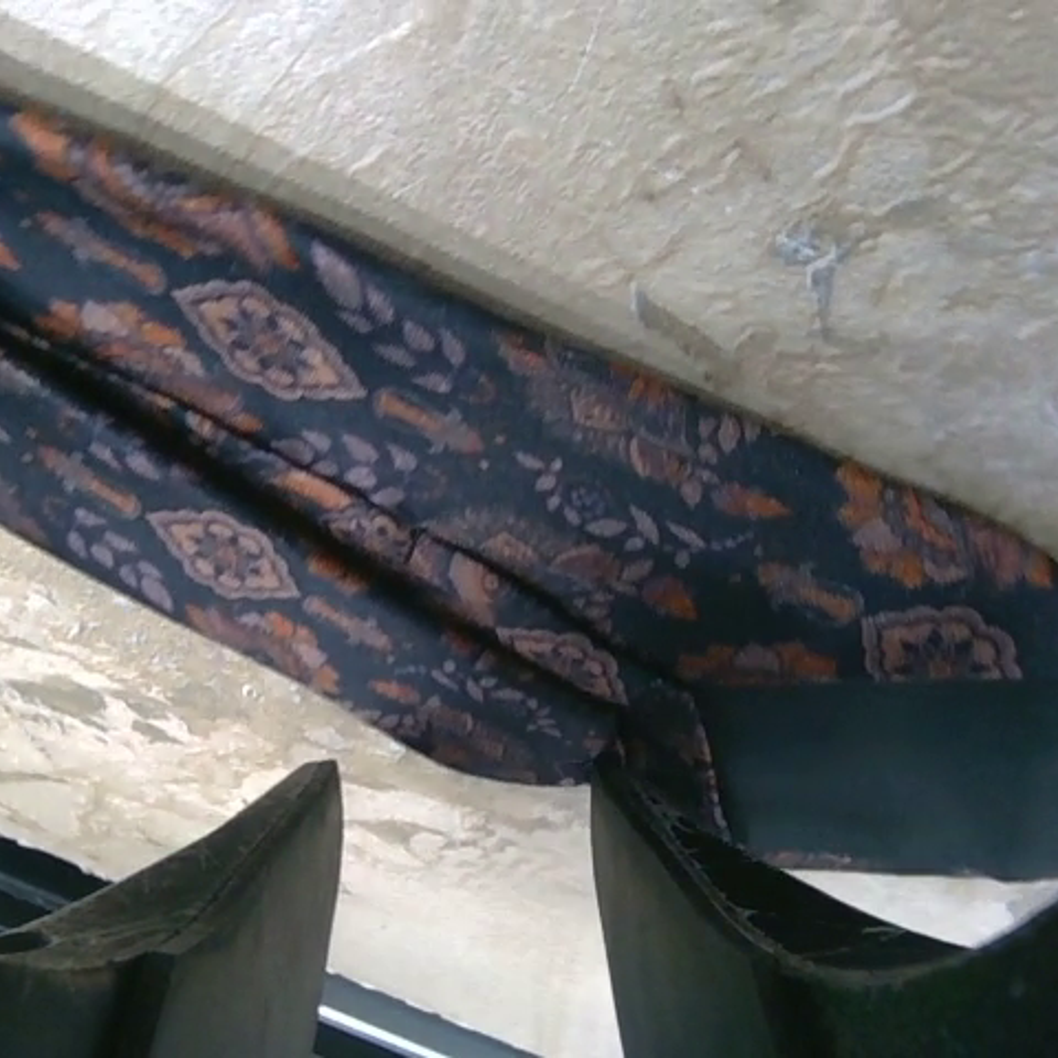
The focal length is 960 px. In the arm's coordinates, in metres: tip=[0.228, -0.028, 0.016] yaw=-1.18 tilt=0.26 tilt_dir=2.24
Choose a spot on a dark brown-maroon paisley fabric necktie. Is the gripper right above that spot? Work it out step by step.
Dark brown-maroon paisley fabric necktie: pixel (501, 538)
Spot straight below the gripper: (461, 771)
Offset right in the image ≈ 0.003 m
Offset up in the image ≈ 0.046 m
Image right, in the arm's axes = (cos(yaw), sin(yaw)) = (cos(-1.18), sin(-1.18)) = (0.381, -0.925)
Image up, in the arm's axes = (-sin(yaw), cos(yaw)) = (0.925, 0.381)
Move = offset right × image right + offset up × image up = 0.003 × (0.381, -0.925) + 0.046 × (0.925, 0.381) = (0.044, 0.015) m
New position = tip + move = (0.228, -0.028) + (0.044, 0.015) = (0.272, -0.013) m
Length of the move = √(0.044² + 0.015²) = 0.046 m
Lined up (within 0.02 m)? 0.046 ≥ 0.02, so no
